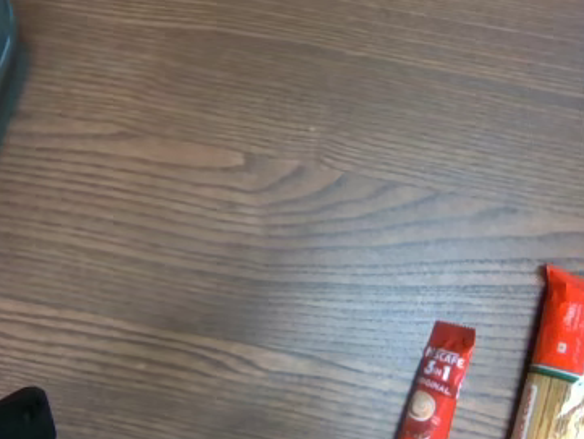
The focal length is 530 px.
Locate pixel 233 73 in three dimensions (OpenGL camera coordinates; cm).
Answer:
(-4.0, 10.2, -37.2)

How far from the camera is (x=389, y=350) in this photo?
32.6cm

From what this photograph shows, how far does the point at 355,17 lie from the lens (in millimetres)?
382

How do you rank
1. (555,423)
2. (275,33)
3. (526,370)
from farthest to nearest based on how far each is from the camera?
1. (275,33)
2. (526,370)
3. (555,423)

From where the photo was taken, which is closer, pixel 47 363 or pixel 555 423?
pixel 555 423

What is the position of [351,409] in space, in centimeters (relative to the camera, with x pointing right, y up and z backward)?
(3.7, -11.6, -31.8)

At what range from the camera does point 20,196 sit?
35.2 centimetres

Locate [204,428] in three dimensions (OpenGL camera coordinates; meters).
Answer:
(-0.052, -0.126, -0.317)

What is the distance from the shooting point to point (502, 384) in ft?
1.051

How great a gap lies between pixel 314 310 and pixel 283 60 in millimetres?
175

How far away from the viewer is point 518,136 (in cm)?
36.0

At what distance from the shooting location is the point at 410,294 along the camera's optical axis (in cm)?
33.4

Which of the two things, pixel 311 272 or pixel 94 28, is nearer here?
pixel 311 272

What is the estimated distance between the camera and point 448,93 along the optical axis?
0.367 metres

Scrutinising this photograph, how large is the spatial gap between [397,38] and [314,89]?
73 mm

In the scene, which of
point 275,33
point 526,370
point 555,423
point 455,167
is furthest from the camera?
point 275,33

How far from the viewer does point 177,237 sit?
0.345 m

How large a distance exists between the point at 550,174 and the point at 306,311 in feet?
0.633

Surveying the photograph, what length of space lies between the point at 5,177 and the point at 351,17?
26.2 centimetres

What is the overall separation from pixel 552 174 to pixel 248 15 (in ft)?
0.795

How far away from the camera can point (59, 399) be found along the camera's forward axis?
1.056ft

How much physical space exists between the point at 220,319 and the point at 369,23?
23.4 cm
